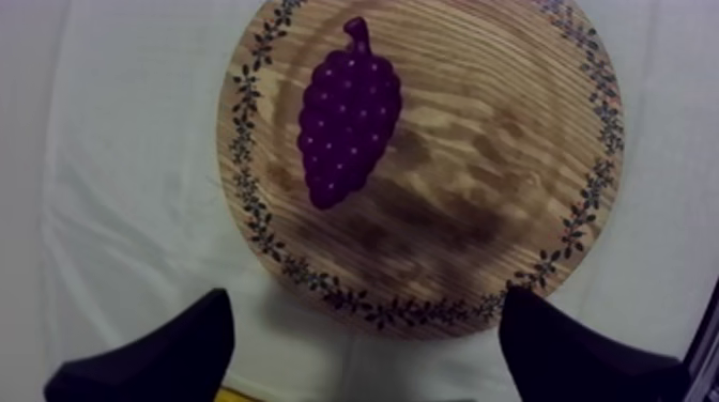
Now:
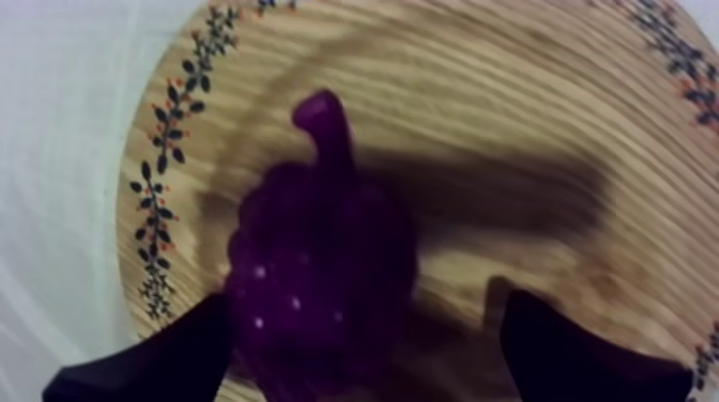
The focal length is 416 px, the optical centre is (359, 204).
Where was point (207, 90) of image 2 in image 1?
[288, 24]
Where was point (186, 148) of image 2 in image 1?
[273, 56]
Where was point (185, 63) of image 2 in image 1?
[276, 10]
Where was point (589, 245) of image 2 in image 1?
[499, 104]
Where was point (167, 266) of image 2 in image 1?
[252, 126]
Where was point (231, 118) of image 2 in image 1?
[302, 39]
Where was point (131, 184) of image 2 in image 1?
[234, 78]
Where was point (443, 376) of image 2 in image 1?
[420, 187]
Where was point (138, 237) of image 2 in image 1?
[234, 110]
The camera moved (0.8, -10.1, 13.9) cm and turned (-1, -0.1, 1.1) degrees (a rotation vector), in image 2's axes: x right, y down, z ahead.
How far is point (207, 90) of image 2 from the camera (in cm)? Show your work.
Same point in image 1: (288, 24)
Lens distortion: too large to triangulate
Depth ≈ 17.5 cm
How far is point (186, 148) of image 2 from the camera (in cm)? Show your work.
Same point in image 1: (273, 56)
Lens distortion: too large to triangulate
Depth ≈ 18.2 cm
